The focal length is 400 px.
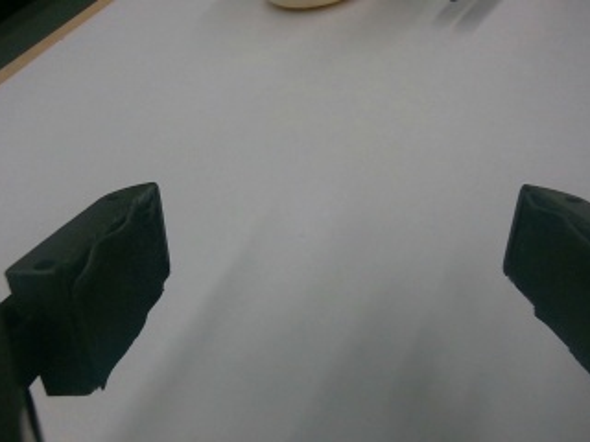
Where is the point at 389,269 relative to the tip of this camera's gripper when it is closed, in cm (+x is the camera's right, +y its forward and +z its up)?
(2.2, 3.8, -1.6)

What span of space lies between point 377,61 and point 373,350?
17.1cm

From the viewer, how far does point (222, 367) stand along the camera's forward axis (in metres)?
0.143

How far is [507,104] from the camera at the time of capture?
7.25 inches

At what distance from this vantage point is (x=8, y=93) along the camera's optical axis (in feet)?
1.139

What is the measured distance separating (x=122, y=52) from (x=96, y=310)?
326mm

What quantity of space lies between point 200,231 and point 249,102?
0.311 feet

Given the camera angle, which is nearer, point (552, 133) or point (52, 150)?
point (552, 133)

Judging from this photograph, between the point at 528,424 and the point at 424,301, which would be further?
the point at 424,301

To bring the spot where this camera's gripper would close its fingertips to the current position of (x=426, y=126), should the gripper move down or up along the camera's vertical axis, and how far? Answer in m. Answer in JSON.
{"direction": "up", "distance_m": 0.048}

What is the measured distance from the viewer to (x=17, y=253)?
21.3 centimetres

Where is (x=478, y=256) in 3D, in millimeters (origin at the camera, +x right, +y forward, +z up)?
(66, 142, -13)

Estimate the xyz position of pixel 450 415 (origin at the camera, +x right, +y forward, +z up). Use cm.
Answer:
(4.6, 11.5, -5.7)

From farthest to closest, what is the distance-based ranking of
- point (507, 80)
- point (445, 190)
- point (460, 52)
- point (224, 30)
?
point (224, 30)
point (460, 52)
point (507, 80)
point (445, 190)

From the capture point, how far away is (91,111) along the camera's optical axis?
28.8cm

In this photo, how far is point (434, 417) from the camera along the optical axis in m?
0.116

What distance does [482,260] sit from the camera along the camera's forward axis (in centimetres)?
14.1

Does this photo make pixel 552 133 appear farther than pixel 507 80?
No

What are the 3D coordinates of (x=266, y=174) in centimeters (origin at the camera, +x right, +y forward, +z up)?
(-1.4, 19.9, 2.3)

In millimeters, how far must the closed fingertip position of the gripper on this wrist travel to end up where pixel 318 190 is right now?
73

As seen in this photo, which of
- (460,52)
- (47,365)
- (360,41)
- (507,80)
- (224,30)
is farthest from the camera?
(224,30)

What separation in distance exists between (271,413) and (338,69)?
0.190 meters

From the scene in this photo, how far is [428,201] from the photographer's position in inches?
6.41

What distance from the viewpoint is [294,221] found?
0.575 ft

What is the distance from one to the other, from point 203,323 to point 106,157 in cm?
14.3

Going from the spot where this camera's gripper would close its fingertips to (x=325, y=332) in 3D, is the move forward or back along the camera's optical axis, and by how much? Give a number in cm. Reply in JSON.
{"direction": "forward", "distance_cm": 3.0}

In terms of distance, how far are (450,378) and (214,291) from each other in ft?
0.306
